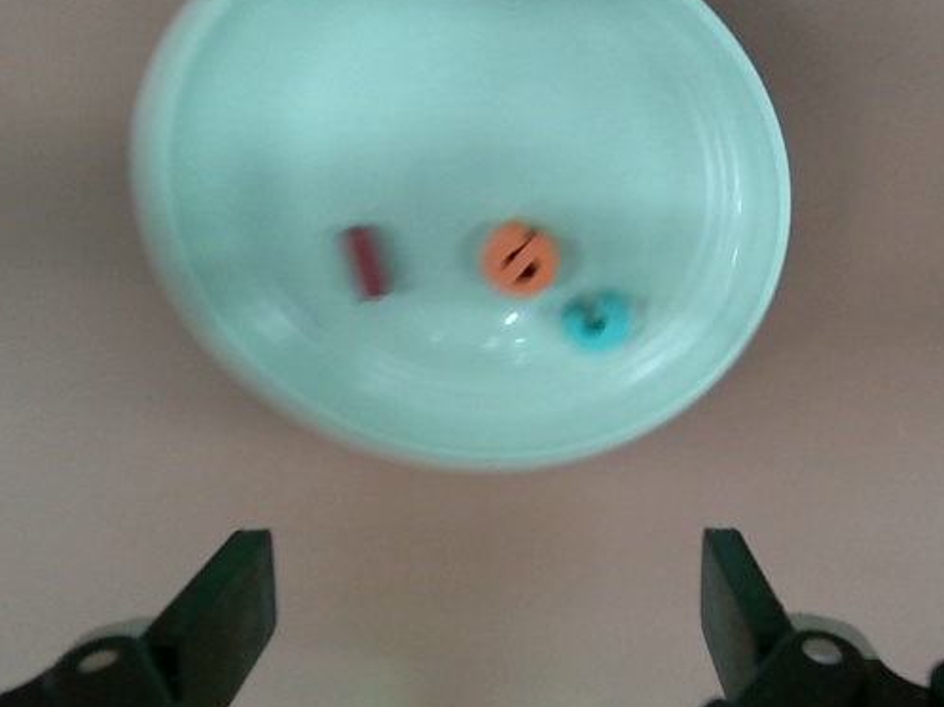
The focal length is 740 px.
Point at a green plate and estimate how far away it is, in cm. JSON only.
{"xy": [427, 69], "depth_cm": 21.8}
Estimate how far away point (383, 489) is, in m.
0.323
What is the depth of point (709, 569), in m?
0.142
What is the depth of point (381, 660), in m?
0.395
